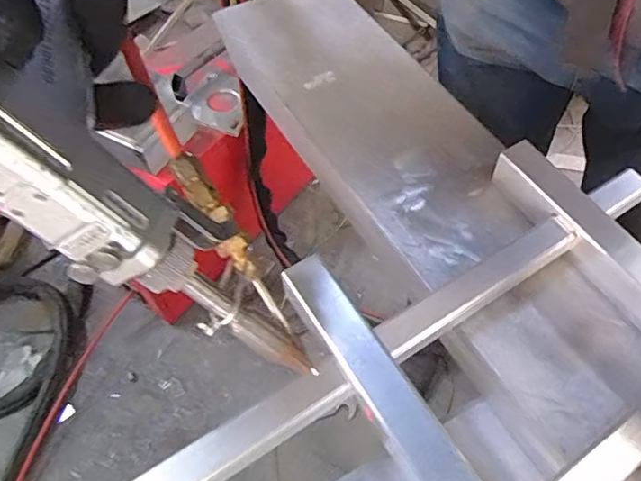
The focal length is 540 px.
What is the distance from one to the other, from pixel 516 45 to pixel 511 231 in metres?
0.222

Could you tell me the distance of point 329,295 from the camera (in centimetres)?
37.3

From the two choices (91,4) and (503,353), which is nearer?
(91,4)

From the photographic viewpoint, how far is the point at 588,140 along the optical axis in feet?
2.101

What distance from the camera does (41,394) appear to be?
111.8 centimetres

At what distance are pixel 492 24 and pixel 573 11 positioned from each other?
0.151 m

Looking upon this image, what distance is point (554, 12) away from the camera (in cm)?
50.2

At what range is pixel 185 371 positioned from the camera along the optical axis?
1125mm

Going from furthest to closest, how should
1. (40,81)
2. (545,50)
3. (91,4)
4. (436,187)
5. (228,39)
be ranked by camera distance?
(228,39), (545,50), (436,187), (91,4), (40,81)

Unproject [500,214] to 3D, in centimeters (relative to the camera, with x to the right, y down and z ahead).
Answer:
(15.4, -2.2, 45.0)

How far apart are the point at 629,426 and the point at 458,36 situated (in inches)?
16.49

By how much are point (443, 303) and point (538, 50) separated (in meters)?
0.319

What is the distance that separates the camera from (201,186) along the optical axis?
29.4cm

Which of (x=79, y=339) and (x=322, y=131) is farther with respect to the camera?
(x=79, y=339)

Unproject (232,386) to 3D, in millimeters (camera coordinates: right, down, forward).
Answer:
(-169, 288, 1106)

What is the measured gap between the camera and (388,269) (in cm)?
120.5

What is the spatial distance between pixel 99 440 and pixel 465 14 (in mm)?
987

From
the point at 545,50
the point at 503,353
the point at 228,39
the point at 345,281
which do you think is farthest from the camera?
the point at 345,281

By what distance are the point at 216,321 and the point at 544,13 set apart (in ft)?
1.447

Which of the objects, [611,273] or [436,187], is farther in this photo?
[436,187]

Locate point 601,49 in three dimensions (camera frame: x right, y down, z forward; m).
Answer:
(0.222, -0.150, 0.402)

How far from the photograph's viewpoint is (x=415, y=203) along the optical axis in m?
0.459

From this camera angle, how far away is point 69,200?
217 mm
